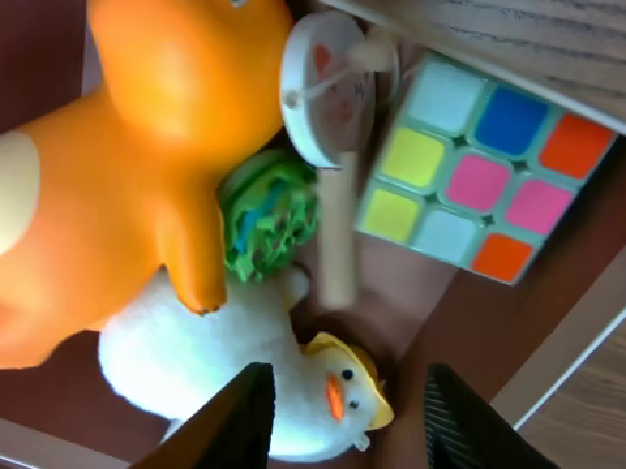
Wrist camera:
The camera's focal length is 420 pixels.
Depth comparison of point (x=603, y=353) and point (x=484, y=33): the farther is point (x=603, y=353).
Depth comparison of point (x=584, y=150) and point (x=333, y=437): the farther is point (x=333, y=437).
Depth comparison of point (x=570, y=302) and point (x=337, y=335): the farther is point (x=337, y=335).
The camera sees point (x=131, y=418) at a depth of 20.6 centimeters.
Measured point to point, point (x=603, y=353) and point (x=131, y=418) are 23.6 centimeters apart.
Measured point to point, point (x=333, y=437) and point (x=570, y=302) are 11.3 centimeters apart.
